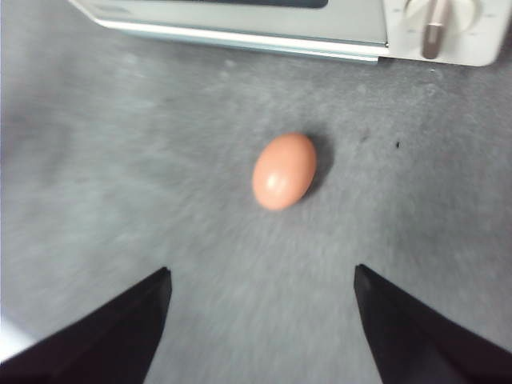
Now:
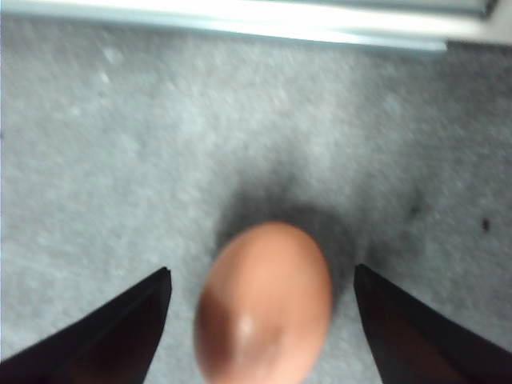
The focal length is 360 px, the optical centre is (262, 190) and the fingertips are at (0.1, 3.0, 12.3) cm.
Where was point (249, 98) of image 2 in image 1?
[293, 84]
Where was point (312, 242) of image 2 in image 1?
[310, 144]
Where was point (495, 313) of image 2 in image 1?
[396, 183]
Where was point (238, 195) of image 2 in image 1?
[282, 130]
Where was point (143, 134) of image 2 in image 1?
[240, 100]
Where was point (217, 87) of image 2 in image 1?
[278, 79]
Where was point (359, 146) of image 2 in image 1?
[342, 107]
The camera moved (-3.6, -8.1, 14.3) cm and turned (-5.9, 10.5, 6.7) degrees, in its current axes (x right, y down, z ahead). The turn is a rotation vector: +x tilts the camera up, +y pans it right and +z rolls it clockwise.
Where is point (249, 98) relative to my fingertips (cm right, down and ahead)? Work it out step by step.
Match in image 1: (293, 84)
Lens distortion: small
With the camera's turn undone = (293, 84) rotated by (5.9, -10.5, -6.7) degrees = (211, 43)
Parallax in y = 43 - 98 = -55 px
Pixels from centre = 43 - 190 = -147 px
Depth = (focal length × move down - pixels from centre × move ahead) / parallax = (360 × (-8.1) - (-147) × 14.3) / (-55) = (-2916 - (-2102.1)) / (-55) = -813.9 / (-55) = 14.8 cm
Right of the camera = (x - centre x) × depth / focal length = (249 - 262) × 14.8 / 360 = -0.5 cm
Down from the camera = (y - centre y) × depth / focal length = (98 - 190) × 14.8 / 360 = -3.8 cm
From the fingertips = (right, down, depth) - fingertips = (-0.5, -3.8, 14.8) - (0.1, 3.0, 12.3) = (-0.6, -6.8, 2.5) cm
Between the fingers? no
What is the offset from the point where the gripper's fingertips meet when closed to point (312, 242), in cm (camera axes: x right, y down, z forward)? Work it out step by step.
Match in image 1: (310, 144)
Lens distortion: small
With the camera's turn undone = (310, 144) rotated by (5.9, -10.5, -6.7) degrees = (236, 105)
Parallax in y = 105 - 242 = -137 px
Pixels from centre = 105 - 190 = -85 px
Depth = (focal length × move down - pixels from centre × move ahead) / parallax = (360 × (-8.1) - (-85) × 14.3) / (-137) = (-2916 - (-1215.5)) / (-137) = -1700.5 / (-137) = 12.4 cm
Right of the camera = (x - centre x) × depth / focal length = (312 - 262) × 12.4 / 360 = 1.7 cm
Down from the camera = (y - centre y) × depth / focal length = (242 - 190) × 12.4 / 360 = 1.8 cm
From the fingertips = (right, down, depth) - fingertips = (1.7, 1.8, 12.4) - (0.1, 3.0, 12.3) = (1.6, -1.2, 0.1) cm
Between the fingers? maybe
